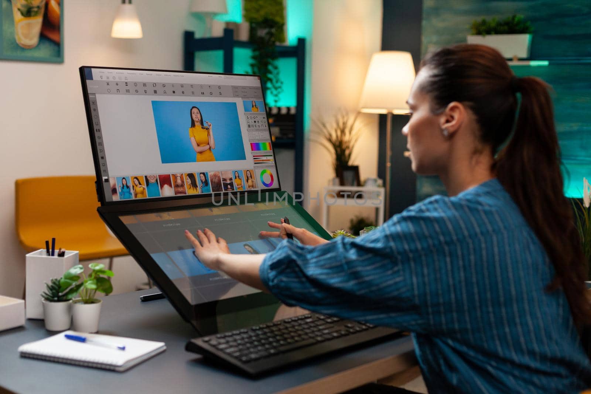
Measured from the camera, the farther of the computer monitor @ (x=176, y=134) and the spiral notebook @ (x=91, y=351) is the computer monitor.
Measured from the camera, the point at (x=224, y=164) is 2.26 meters away.
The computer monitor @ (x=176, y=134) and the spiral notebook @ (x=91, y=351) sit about 0.56 meters from each other.
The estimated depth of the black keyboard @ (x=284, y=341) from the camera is 1.87 meters.
